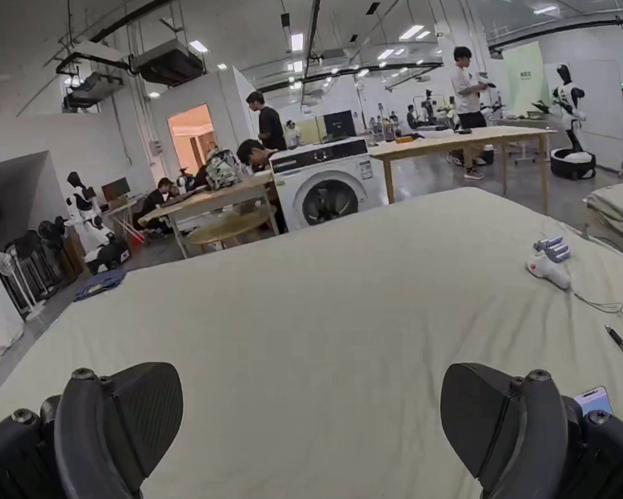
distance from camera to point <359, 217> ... 107.6 cm
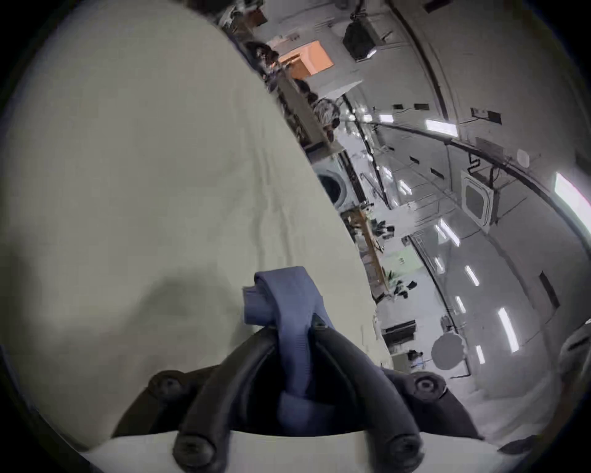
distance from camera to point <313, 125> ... 137.9 cm
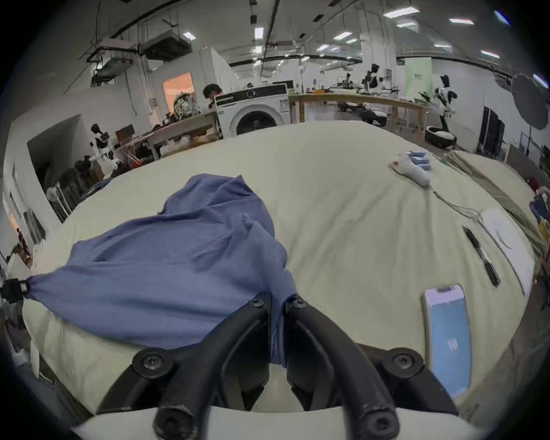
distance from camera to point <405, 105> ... 118.3 cm
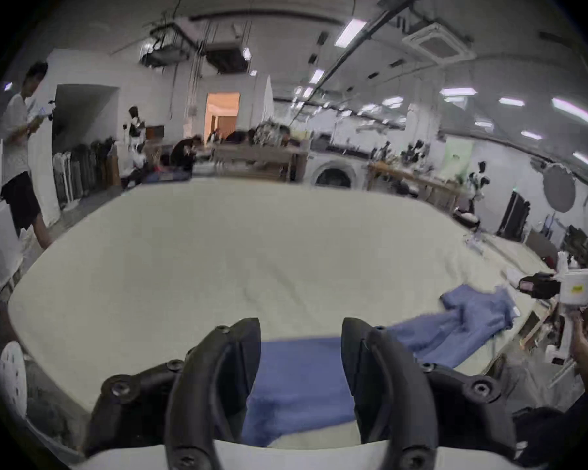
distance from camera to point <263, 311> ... 32.3 cm
